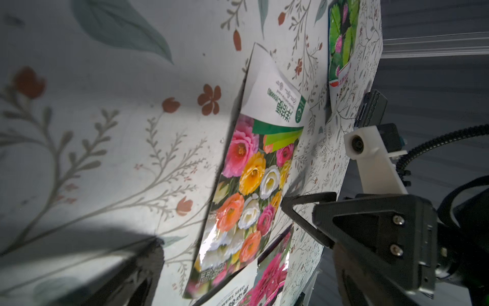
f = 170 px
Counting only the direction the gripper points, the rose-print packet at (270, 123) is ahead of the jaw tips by 0.083 m.
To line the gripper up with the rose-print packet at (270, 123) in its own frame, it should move 0.023 m right and 0.041 m up.
